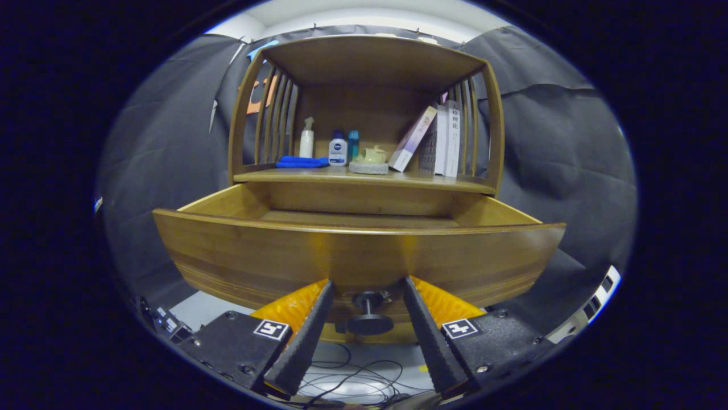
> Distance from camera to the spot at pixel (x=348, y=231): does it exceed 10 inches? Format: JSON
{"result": false}
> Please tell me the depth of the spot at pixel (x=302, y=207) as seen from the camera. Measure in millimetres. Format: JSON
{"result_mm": 446}
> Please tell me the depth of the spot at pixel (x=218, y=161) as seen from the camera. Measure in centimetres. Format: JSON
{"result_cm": 82.9}
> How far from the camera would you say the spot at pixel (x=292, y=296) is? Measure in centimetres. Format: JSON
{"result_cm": 10.3}
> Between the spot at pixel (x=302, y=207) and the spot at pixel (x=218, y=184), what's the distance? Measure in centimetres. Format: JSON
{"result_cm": 93.6}
